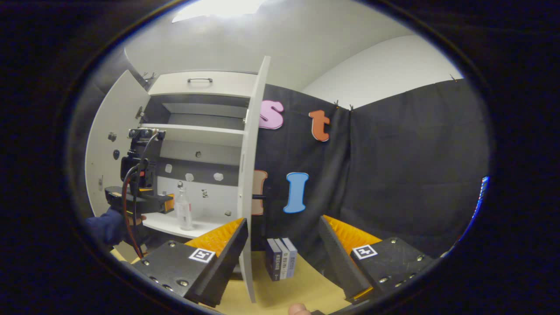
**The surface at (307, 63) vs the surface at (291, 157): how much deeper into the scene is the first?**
810 mm

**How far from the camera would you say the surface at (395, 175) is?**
630 mm

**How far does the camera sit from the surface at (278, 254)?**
467 mm

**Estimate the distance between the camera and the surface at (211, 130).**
492 mm

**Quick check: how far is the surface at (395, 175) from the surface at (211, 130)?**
989 mm

